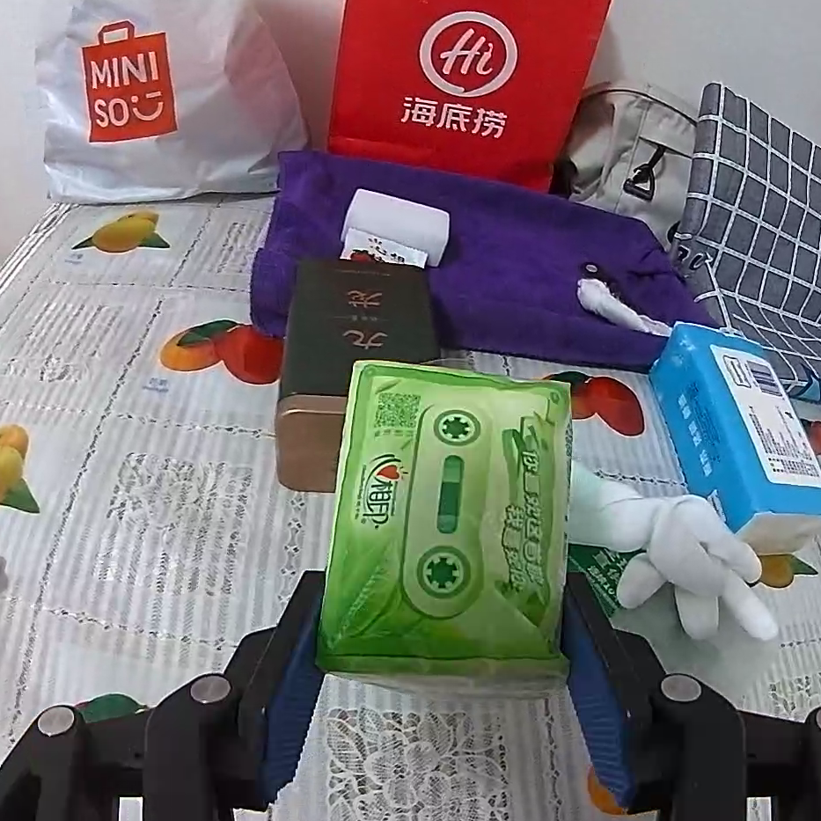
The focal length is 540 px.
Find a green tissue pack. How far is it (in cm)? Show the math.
Position in the image: (444, 576)
Edges: (334, 518), (565, 545)
Size in pixels = sqrt((565 - 334)^2 + (545 - 518)^2) = 233 px
True size: about 4.6 cm
Distance from the camera = focal length * true size / size in pixels = 540 * 4.6 / 233 = 10.7 cm
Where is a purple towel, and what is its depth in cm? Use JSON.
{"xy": [518, 251], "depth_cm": 45.4}
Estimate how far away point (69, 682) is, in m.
0.180
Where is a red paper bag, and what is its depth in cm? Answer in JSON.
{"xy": [469, 40], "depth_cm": 36.8}
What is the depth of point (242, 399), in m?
0.296
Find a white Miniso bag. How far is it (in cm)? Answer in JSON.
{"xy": [161, 72], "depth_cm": 28.7}
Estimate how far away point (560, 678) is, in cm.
9.8
